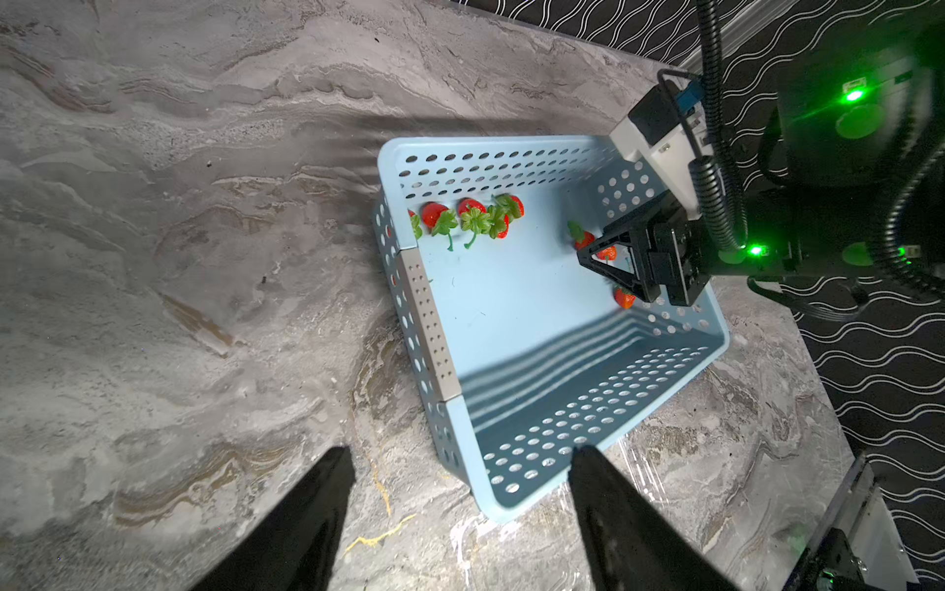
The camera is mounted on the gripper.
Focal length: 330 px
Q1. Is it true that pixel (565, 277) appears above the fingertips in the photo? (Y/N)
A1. Y

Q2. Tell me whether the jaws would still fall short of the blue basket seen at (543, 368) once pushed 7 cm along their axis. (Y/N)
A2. Y

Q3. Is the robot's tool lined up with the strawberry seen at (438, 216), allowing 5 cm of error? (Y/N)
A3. Y

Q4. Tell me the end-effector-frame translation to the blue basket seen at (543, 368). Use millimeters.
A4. Right: 72 mm, down: 118 mm and forward: 178 mm

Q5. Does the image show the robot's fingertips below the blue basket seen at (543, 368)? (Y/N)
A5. Y

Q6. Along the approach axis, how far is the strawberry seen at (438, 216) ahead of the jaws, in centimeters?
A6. 21 cm

